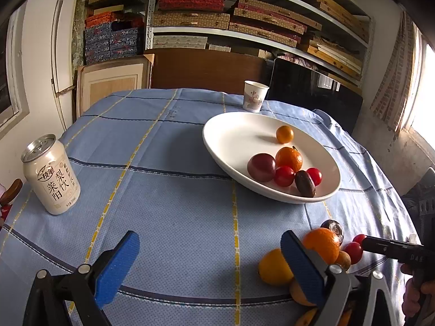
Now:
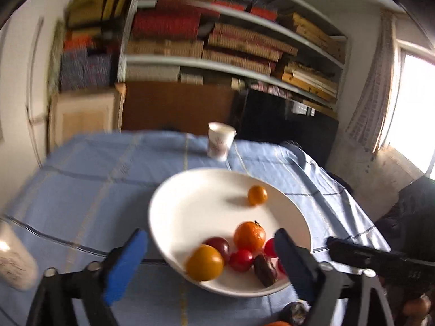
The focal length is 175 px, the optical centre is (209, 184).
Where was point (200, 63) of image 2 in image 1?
[227, 33]
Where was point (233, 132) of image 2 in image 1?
[267, 89]
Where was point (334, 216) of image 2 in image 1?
[357, 168]
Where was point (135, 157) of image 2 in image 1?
[177, 105]
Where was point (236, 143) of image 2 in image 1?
[268, 101]
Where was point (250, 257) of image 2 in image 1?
[292, 172]
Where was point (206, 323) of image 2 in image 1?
[256, 229]
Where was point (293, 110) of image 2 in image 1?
[318, 85]
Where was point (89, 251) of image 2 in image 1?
[140, 170]
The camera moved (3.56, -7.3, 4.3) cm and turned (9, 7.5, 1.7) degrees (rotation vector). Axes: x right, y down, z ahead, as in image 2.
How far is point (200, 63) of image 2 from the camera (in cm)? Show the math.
Same point in image 1: (227, 33)
Lens distortion: too large to triangulate
Depth ≈ 99.2 cm
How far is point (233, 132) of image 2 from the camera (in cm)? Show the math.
Same point in image 1: (267, 89)
Lens distortion: too large to triangulate
Depth ≈ 44.1 cm
